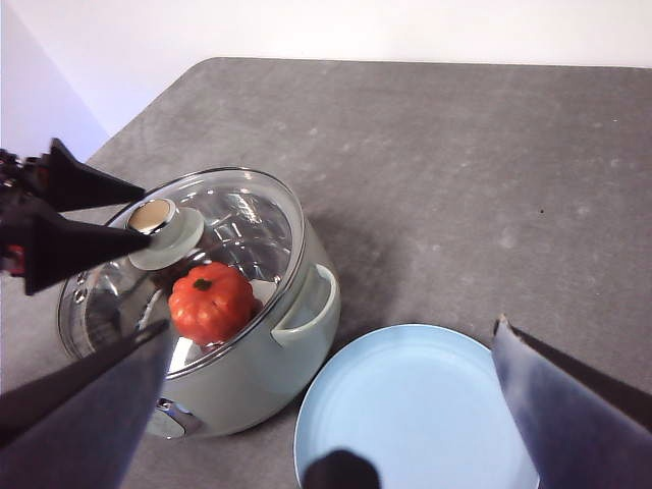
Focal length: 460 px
### How far ahead of the fingertips, along the gripper's axis, is the blue plate at (409, 397)?
roughly 224 mm

### Do I correct left or right to get aligned with the lid at (248, 229)?
left

### up/down in my cam frame to face the blue plate at (409, 397)
down

### How far left or right of the fingertips is the blue plate at (409, 397)?
69 mm right

